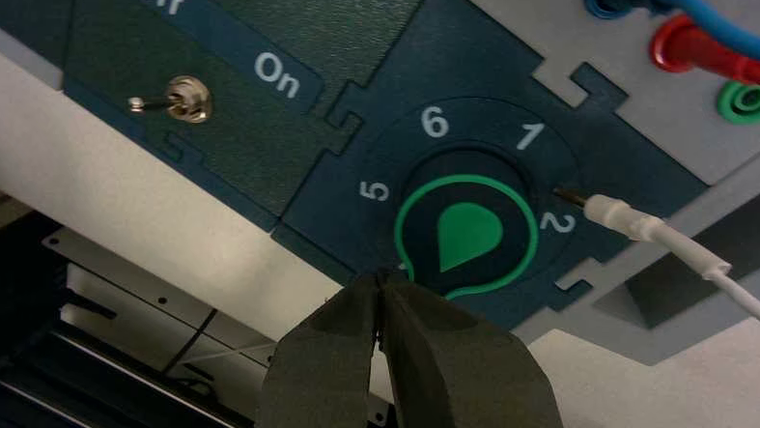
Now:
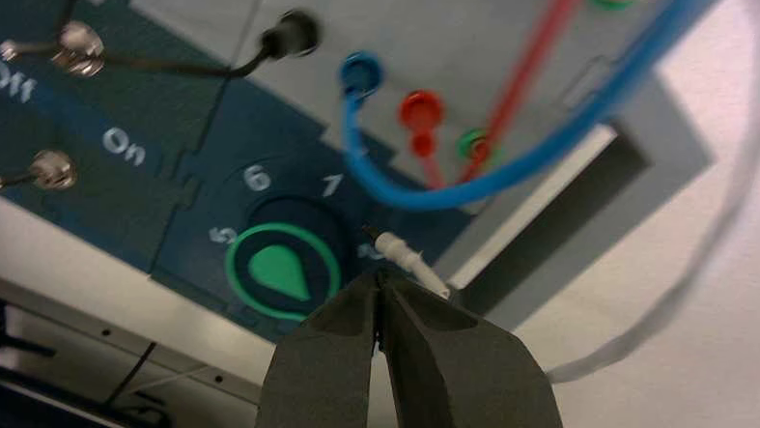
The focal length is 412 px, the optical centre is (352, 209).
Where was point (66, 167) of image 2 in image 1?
[203, 97]
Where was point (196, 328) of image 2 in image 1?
[272, 302]
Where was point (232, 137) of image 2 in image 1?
[415, 69]
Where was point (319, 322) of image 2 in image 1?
on the gripper
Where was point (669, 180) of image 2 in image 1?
out of view
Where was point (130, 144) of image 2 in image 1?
[285, 72]
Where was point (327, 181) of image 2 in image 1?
[526, 130]
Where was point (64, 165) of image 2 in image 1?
[202, 94]
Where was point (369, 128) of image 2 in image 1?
[603, 62]
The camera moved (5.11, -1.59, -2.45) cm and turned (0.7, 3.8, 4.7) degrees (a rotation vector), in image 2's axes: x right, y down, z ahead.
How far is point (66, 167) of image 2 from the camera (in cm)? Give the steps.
In image 1: (203, 97)
Lens distortion: small
Without the rotation = (203, 97) rotated by (-0.7, -3.8, -4.7) degrees = (163, 113)
Disparity in x = 163 - 66 = 97 px
Pixels from centre = 163 - 352 = -189 px
Depth = (focal length * move right - pixels from centre * move ahead) / disparity = (412 * 5.11 - (-189) * (-2.45)) / 97 = (2105.32 - 463.05) / 97 = 1642.27 / 97 = 16.9 cm
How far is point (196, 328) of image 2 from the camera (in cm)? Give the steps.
In image 1: (272, 302)
Lens distortion: small
Without the rotation = (272, 302) rotated by (-0.7, -3.8, -4.7) degrees = (251, 316)
Disparity in x = 251 - 196 = 55 px
Pixels from centre = 251 - 352 = -101 px
Depth = (focal length * move right - pixels from centre * move ahead) / disparity = (412 * 5.11 - (-101) * (-2.45)) / 55 = (2105.32 - 247.45) / 55 = 1857.87 / 55 = 33.8 cm
